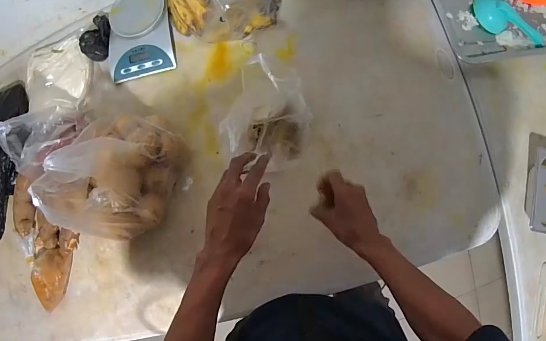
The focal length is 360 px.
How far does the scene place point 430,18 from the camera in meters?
0.681

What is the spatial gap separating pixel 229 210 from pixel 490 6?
74.0 cm

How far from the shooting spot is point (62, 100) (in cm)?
70.3

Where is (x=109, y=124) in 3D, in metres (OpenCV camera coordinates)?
(-0.317, -0.093, 0.643)

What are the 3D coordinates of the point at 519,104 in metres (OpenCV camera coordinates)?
(0.560, -0.164, 0.673)

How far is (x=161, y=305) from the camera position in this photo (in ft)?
2.205

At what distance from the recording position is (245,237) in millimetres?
460

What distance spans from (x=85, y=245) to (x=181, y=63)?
0.445m

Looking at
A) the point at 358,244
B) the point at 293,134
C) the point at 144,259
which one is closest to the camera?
the point at 358,244

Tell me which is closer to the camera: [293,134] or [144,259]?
[293,134]

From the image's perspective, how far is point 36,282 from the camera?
25.97 inches

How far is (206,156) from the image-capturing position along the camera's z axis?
0.708 metres

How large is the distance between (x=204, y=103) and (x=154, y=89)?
0.120 meters

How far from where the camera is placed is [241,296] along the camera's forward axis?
67.0 centimetres

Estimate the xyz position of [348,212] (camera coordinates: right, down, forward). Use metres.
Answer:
(0.116, 0.063, 0.540)

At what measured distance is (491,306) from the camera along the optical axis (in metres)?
1.341

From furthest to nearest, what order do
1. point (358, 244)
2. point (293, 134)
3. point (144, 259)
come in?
1. point (144, 259)
2. point (293, 134)
3. point (358, 244)

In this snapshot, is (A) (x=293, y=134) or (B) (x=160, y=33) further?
(B) (x=160, y=33)

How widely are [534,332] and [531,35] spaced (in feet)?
2.295

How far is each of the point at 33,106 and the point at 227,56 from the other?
0.472 metres

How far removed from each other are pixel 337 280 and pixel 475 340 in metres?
0.333

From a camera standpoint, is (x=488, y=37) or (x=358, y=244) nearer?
(x=358, y=244)

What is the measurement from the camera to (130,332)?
672 mm
